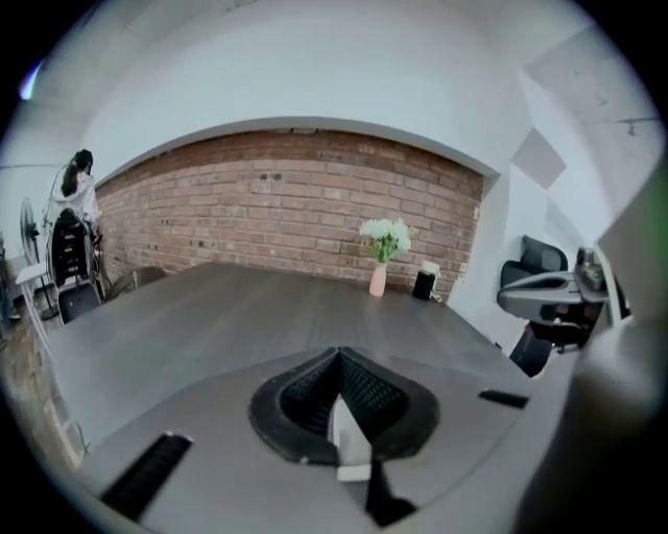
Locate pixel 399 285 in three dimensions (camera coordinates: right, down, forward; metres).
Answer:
(0.317, 0.091, 0.757)

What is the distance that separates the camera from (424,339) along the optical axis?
1.191 ft

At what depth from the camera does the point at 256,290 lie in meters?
0.511

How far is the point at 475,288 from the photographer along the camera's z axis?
2.152ft

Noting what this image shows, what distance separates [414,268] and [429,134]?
1.994 feet

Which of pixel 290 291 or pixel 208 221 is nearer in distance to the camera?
pixel 290 291

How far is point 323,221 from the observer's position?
2.280 ft

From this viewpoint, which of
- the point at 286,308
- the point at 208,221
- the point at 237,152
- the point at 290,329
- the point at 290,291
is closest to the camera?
the point at 290,329

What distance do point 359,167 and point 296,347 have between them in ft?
2.364

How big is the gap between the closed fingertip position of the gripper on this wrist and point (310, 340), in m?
0.252

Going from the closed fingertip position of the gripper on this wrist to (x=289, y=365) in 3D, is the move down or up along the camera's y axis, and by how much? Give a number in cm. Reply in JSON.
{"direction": "down", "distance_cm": 11.6}

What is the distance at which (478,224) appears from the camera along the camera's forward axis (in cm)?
66.5

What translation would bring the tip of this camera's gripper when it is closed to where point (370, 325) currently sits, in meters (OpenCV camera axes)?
(0.084, 0.106, 0.296)

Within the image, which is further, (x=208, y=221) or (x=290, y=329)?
(x=208, y=221)

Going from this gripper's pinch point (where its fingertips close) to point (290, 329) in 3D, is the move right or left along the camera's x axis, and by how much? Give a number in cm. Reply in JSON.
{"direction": "left", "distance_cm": 11.6}

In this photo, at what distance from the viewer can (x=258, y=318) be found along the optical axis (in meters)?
0.368

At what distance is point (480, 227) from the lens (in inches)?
25.72

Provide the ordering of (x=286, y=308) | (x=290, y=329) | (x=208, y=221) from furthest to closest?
(x=208, y=221) > (x=286, y=308) > (x=290, y=329)

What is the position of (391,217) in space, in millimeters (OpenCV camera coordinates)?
(256, -229, 683)

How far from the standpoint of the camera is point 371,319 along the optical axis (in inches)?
17.29

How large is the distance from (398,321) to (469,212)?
71.6cm

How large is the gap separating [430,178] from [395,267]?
0.468 m

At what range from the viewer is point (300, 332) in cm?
35.0

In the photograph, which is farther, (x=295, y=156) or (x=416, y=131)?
(x=295, y=156)

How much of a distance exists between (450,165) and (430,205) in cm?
25.3

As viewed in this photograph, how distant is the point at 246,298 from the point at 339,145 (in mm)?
729

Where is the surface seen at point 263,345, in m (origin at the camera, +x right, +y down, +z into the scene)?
(-0.148, 0.161, 0.287)
